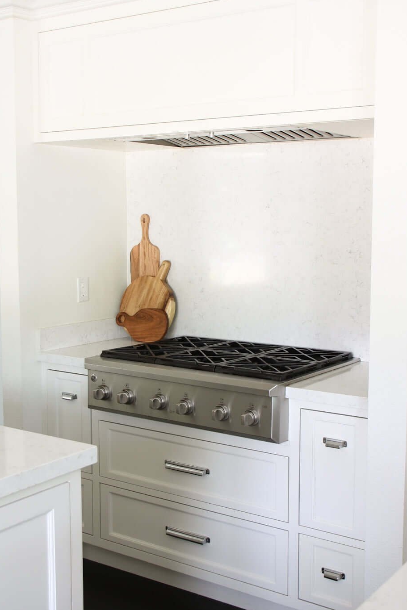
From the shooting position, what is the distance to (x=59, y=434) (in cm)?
296

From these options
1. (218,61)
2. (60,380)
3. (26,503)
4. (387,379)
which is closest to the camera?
(26,503)

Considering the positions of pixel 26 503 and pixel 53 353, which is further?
pixel 53 353

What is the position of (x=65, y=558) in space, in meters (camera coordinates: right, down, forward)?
(-0.31, 0.57, 1.53)

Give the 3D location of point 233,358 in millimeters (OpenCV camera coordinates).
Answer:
(115, 206, 2629)

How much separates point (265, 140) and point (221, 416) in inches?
45.9

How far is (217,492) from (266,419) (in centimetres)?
40

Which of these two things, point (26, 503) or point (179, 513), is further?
point (179, 513)

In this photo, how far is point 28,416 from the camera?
300cm

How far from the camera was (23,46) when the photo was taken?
2.85 m

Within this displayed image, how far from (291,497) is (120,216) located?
1697 millimetres

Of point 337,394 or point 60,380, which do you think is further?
point 60,380

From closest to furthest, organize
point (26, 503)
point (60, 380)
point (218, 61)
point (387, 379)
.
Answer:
point (26, 503)
point (387, 379)
point (218, 61)
point (60, 380)

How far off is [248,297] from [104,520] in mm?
1126

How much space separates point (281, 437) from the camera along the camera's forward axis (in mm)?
2261

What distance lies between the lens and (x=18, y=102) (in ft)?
9.37

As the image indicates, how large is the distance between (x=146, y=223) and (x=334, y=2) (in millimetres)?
1481

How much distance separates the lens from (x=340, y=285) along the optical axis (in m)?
2.77

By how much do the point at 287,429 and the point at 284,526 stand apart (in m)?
0.33

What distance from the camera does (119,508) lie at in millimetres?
2768

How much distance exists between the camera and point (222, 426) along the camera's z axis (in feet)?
7.78

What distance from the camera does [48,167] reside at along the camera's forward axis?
2998 mm

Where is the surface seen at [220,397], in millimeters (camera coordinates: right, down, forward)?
(57, 320, 2372)
